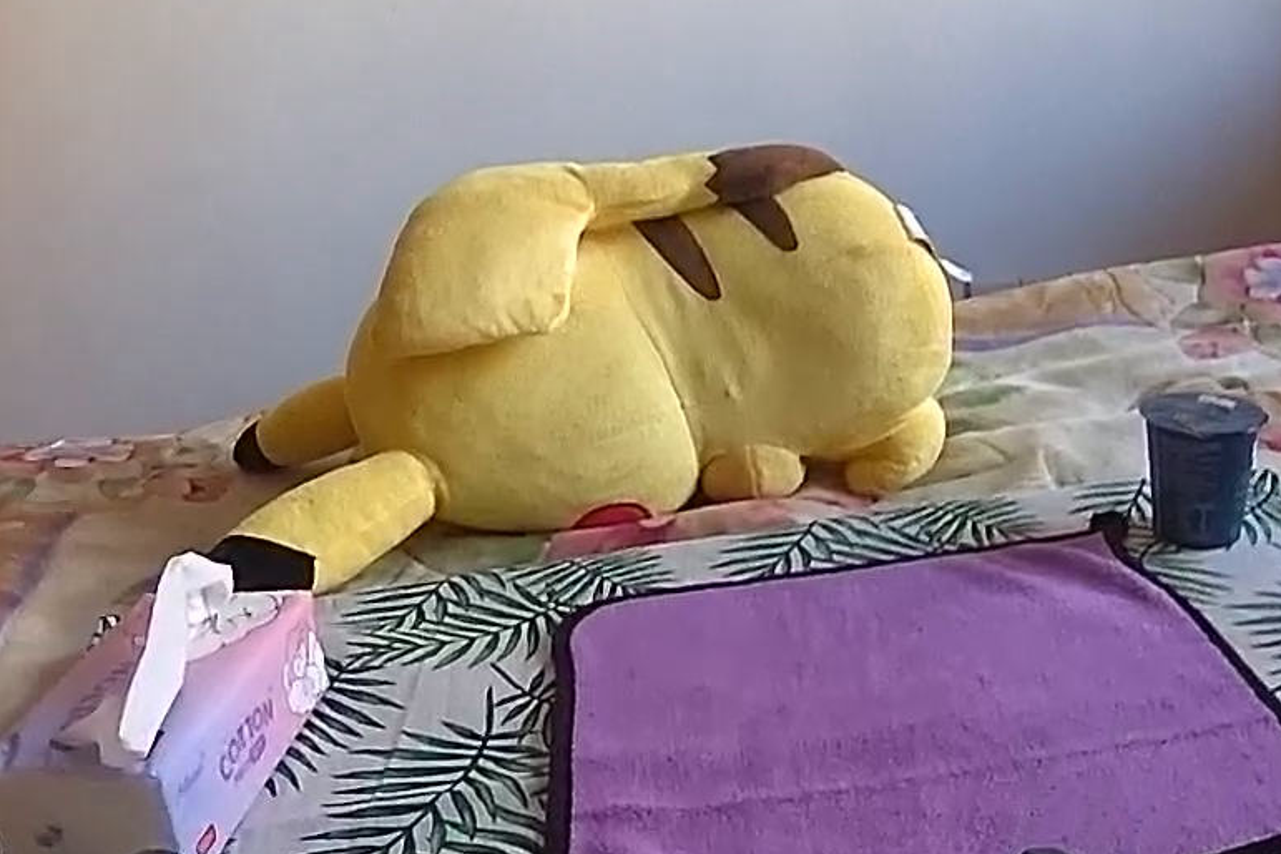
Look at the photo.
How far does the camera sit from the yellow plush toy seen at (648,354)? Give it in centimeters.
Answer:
71.5 centimeters or so.
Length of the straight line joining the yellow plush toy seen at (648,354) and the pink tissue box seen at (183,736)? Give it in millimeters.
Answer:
My estimate is 391 millimeters.
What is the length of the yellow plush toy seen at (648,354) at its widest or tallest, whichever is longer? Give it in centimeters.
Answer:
About 36.7 centimeters, I think.
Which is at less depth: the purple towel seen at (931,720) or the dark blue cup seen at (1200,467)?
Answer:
The purple towel is in front.
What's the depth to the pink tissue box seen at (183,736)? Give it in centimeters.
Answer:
About 41.7 centimeters.
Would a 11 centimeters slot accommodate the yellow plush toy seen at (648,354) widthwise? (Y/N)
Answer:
N
